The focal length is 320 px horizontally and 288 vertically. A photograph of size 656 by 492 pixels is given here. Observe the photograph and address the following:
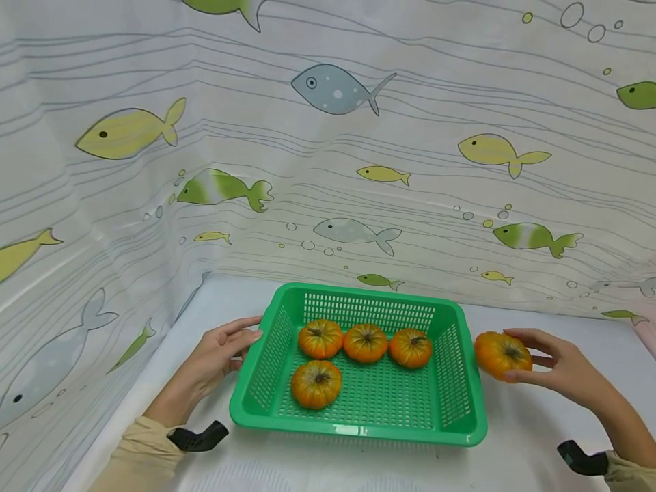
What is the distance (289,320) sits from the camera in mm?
611

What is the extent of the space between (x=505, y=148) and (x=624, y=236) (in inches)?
12.00

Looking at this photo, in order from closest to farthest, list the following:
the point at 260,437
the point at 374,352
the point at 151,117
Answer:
1. the point at 151,117
2. the point at 260,437
3. the point at 374,352

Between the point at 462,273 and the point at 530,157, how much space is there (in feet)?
0.93

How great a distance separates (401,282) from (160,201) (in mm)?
468

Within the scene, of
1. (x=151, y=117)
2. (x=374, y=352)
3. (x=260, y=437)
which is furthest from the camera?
(x=374, y=352)

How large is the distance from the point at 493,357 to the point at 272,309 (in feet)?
1.16

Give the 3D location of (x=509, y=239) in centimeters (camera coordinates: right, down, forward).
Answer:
(34.8, -1.4, 57.5)

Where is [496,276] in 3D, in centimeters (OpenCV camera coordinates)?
(35.5, 7.3, 63.4)

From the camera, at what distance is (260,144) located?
516 millimetres

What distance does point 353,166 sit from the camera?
528mm

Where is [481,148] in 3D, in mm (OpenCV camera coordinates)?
(242, -173, 476)

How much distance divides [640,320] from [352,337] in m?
0.70

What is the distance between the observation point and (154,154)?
0.41m

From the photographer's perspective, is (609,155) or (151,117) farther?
(609,155)

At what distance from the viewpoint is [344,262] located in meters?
0.68

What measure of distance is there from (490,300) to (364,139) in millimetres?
492

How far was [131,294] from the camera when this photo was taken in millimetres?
496

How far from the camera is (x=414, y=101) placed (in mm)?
451

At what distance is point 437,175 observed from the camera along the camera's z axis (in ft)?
1.70

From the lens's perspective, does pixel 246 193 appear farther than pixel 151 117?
Yes

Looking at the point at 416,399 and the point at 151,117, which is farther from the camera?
the point at 416,399

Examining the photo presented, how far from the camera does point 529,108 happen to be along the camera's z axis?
0.43 metres
